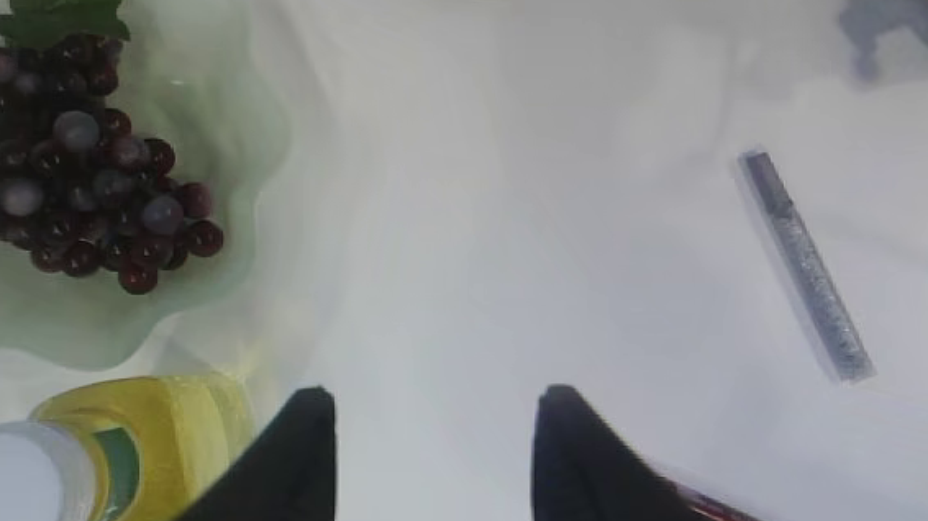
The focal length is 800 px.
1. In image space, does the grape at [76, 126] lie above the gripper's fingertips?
Yes.
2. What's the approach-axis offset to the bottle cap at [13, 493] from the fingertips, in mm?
It's 80 millimetres.
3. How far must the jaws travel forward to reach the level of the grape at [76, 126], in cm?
25.2 centimetres ahead.
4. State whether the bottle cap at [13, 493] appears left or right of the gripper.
Left, no doubt.
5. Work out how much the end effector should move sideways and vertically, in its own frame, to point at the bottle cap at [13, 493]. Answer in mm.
You'd move 114 millimetres to the left and 74 millimetres down.
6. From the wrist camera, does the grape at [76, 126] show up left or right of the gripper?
Looks like left.
